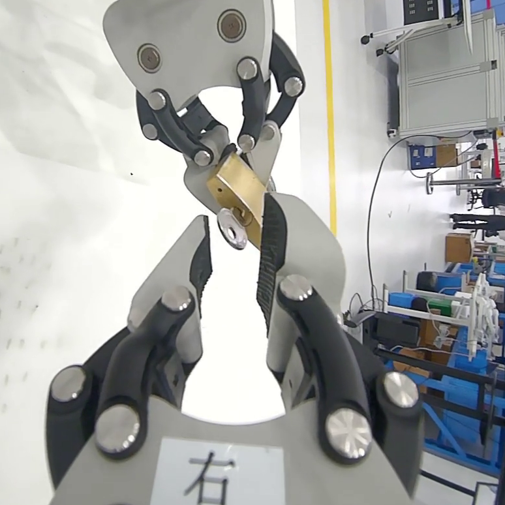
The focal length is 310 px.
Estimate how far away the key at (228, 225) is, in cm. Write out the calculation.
True span ≈ 2.1 cm
Opposite edges: (218, 212), (245, 247)
Apparent span = √((245 − 218)² + (247 − 212)²) = 44 px
Depth = focal length × true span ÷ apparent span = 310 × 2.1 ÷ 44 = 14.8 cm
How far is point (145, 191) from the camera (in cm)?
33.3
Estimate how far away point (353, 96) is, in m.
2.446
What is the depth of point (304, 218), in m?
0.106
